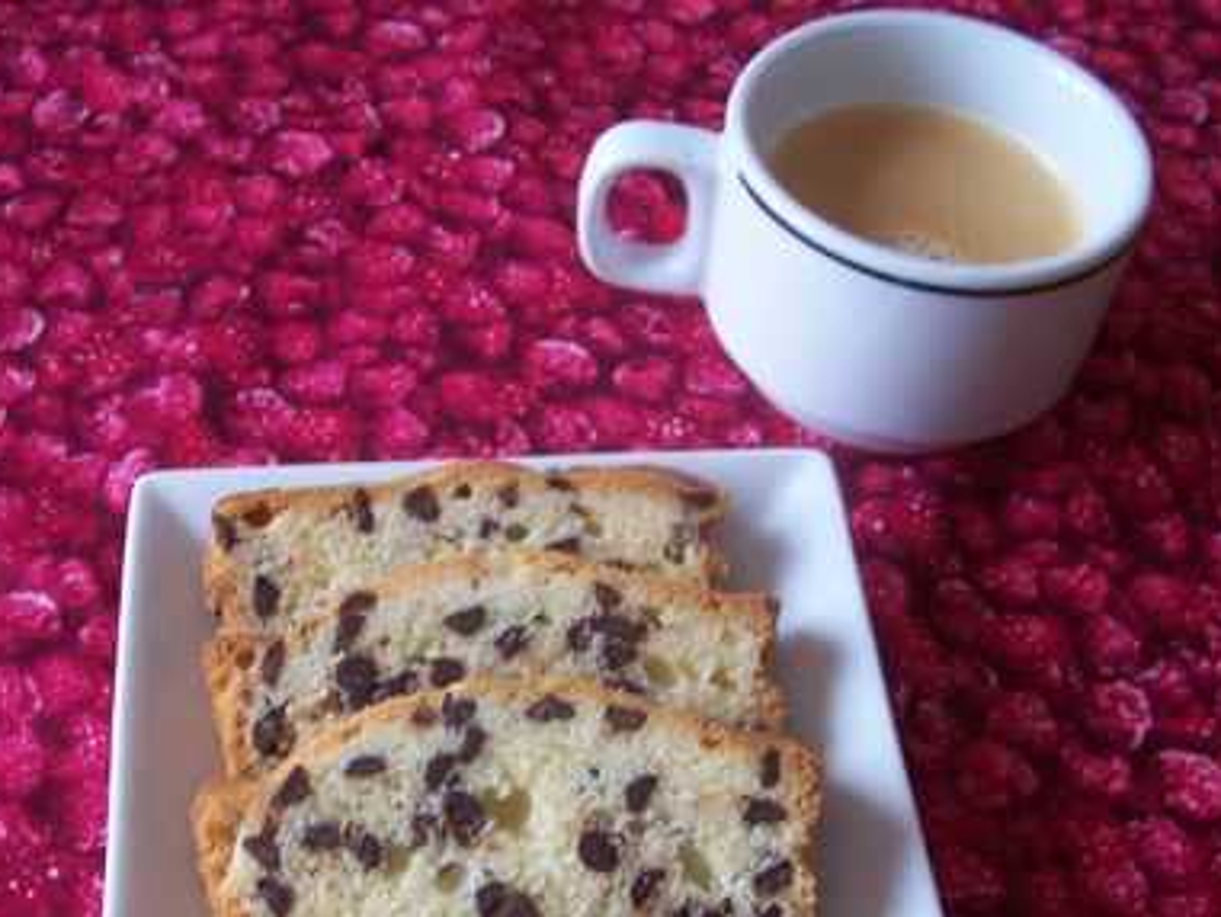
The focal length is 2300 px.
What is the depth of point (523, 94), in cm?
55.8
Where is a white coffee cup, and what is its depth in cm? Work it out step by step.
Location: (866, 293)
Edges: (578, 222), (1129, 242)
Span in pixels = √((1129 - 578)² + (242 - 222)²) = 551 px
Real span ≈ 11.0 cm
Depth = focal length × real span / span in pixels = 2300 × 11.0 / 551 = 45.9 cm
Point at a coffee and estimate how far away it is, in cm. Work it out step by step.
Location: (927, 184)
Edges: (777, 145), (1078, 222)
Span in pixels = √((1078 - 777)² + (222 - 145)²) = 311 px
Real span ≈ 6.5 cm
Depth = focal length × real span / span in pixels = 2300 × 6.5 / 311 = 48.1 cm
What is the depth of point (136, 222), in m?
0.53
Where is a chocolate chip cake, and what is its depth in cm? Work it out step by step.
Location: (511, 876)
Edges: (216, 902), (805, 851)
Span in pixels = √((805 - 216)² + (902 - 851)²) = 591 px
Real span ≈ 10.3 cm
Depth = focal length × real span / span in pixels = 2300 × 10.3 / 591 = 40.1 cm
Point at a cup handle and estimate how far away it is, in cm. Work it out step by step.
Location: (648, 155)
Edges: (639, 286), (658, 123)
Span in pixels = √((658 - 639)² + (286 - 123)²) = 164 px
Real span ≈ 3.4 cm
Depth = focal length × real span / span in pixels = 2300 × 3.4 / 164 = 47.7 cm
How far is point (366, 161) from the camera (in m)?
0.54
